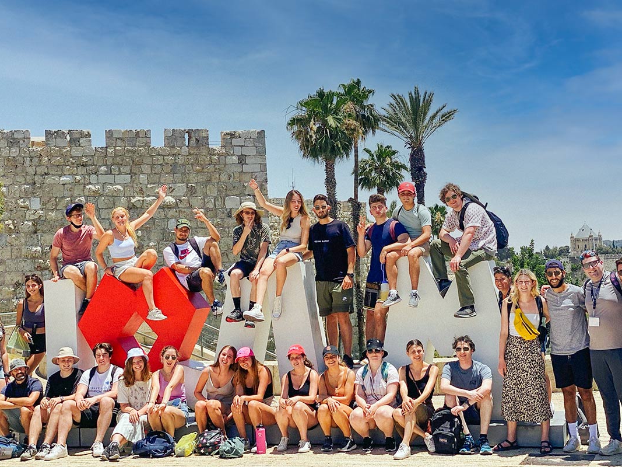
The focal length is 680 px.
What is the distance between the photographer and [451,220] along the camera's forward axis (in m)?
7.41

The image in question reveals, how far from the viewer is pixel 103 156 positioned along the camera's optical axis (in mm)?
16183

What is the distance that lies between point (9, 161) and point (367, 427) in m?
12.6

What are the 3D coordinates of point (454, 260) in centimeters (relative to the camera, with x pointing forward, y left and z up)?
(708, -150, -28)

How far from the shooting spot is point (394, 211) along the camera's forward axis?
7.97 meters

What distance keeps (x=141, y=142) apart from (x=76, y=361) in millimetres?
9236

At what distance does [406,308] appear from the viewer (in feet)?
25.1

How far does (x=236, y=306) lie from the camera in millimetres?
8073

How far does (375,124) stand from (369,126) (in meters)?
0.29

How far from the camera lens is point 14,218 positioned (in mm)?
16145

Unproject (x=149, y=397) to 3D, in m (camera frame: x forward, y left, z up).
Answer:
(7.37, 1.75, -1.77)

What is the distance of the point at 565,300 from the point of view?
648 cm

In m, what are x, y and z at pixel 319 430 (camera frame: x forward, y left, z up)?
(7.23, -0.09, -2.09)

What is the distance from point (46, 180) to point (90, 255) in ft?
28.3

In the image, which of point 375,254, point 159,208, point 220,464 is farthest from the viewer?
point 159,208

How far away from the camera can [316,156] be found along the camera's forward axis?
23.2 metres

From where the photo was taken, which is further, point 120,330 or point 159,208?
point 159,208

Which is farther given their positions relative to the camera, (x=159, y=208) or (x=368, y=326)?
(x=159, y=208)

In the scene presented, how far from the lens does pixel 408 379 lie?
695 centimetres

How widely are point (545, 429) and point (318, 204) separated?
3.33 m

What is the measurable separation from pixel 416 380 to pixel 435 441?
625 millimetres

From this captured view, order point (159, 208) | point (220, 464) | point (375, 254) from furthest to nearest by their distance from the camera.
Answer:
point (159, 208), point (375, 254), point (220, 464)

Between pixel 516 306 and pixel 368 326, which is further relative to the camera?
pixel 368 326
